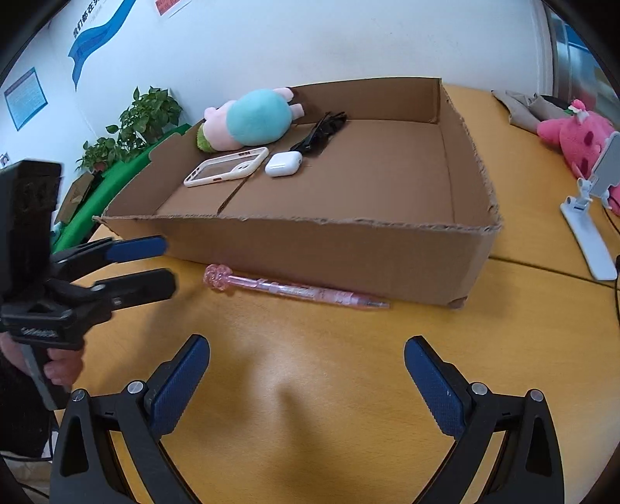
Looking at this photo, is the surface at (378, 367) or the surface at (383, 130) farther from where the picture was taken? Tell me briefly.
The surface at (383, 130), by depth.
How far is it from the surface at (383, 130) over to the surface at (445, 390)? Tell me briefly.
Around 35.0 centimeters, point to point.
How far is the surface at (333, 269) from me, looking through this camera? Answer in a sentence.
The surface at (333, 269) sits about 14.0 centimeters away.
What's the camera depth reading for the surface at (454, 289)? Tell me briefly.
Roughly 11.7 centimeters from the viewpoint.
In terms of distance to the camera, which is greater: the surface at (445, 390) or the surface at (333, 197)? Tell me briefly.
The surface at (333, 197).
Calculate the distance from the surface at (454, 289) to the surface at (333, 269). Answer in a sentence.
I get 7.4 centimeters.
Please report the distance between the lens and the surface at (358, 271). Tell me briefly.
About 13.3 centimeters.
